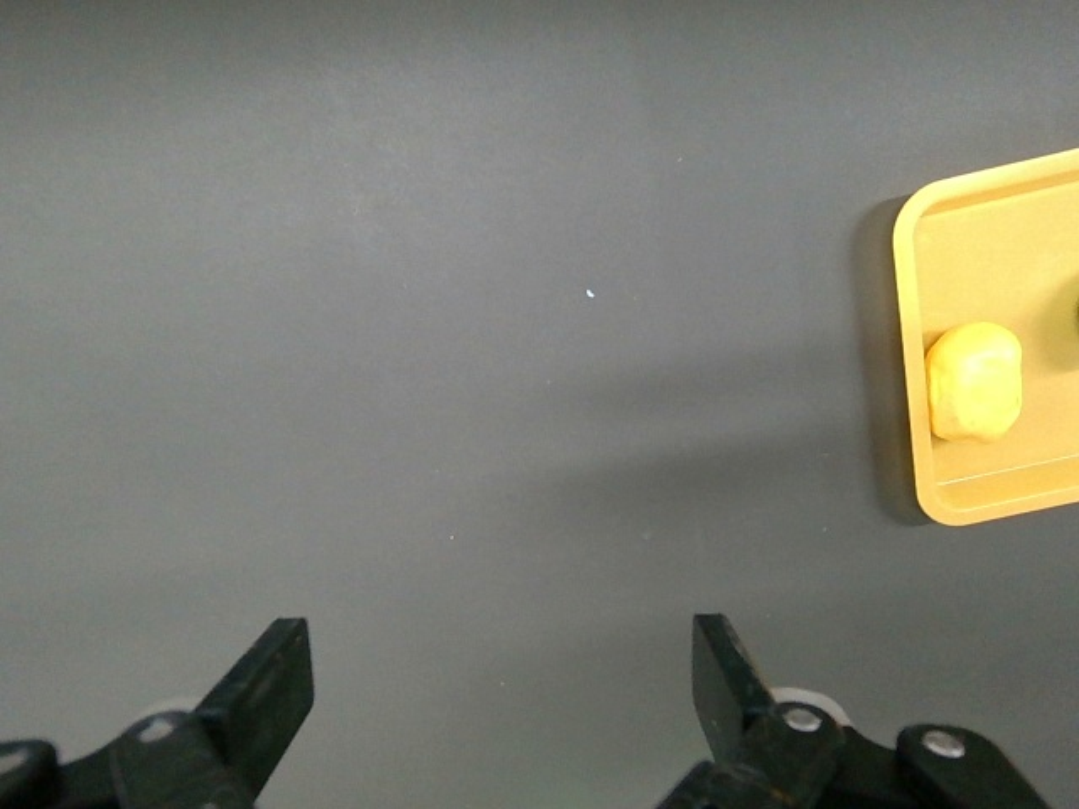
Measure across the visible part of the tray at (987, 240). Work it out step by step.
Physical size ≈ 26.3 cm
Edges: (986, 171), (986, 519)
Apparent size = 519 - 171 = 348 px
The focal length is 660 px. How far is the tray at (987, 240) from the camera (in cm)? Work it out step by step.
Distance = focal length × physical size / apparent size = 660 × 26.3 / 348 = 49.9 cm
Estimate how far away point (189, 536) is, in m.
0.528
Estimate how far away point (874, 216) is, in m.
0.477
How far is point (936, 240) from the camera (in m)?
0.480
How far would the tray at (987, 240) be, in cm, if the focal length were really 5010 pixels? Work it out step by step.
Distance = focal length × physical size / apparent size = 5010 × 26.3 / 348 = 378.6 cm
